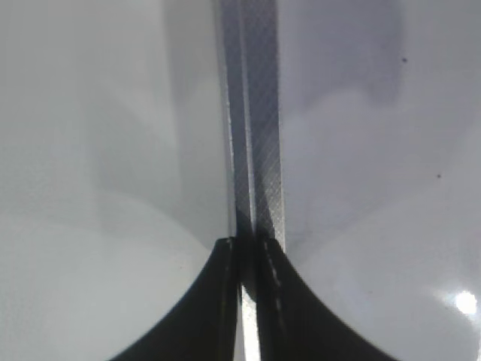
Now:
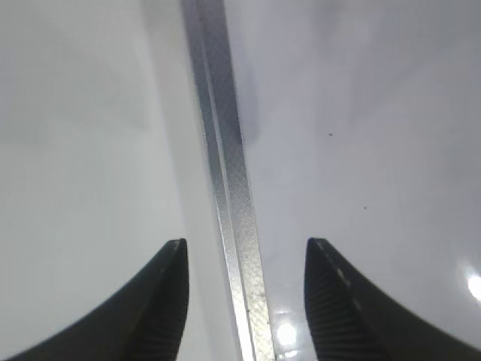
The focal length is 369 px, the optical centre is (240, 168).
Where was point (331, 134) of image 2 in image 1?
[409, 53]
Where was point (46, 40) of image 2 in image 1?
out of view
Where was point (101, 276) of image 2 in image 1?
[48, 239]
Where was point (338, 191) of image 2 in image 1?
[408, 142]
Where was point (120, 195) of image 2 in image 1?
[84, 115]
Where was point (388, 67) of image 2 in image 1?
out of view
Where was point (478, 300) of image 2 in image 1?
out of view
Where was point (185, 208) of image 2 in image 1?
[182, 147]
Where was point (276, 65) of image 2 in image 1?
out of view
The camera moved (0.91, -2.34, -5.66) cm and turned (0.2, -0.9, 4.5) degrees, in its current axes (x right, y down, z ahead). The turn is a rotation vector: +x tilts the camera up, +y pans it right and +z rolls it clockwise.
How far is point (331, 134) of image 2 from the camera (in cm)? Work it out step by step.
In image 1: (409, 53)
Lens distortion: small
With the camera's turn undone = (409, 53) rotated by (-0.2, 0.9, -4.5) degrees = (406, 40)
Shift in y = 40 - 134 = -94 px
Pixels from centre = 40 - 168 = -128 px
Depth = (focal length * move down - pixels from centre * move ahead) / shift = (369 * (-2.34) - (-128) * (-5.66)) / (-94) = (-863.46 - 724.48) / (-94) = -1587.94 / (-94) = 16.9 cm
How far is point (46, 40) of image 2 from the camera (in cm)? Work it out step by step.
In image 1: out of view, so can't triangulate
Estimated depth: about 14.7 cm
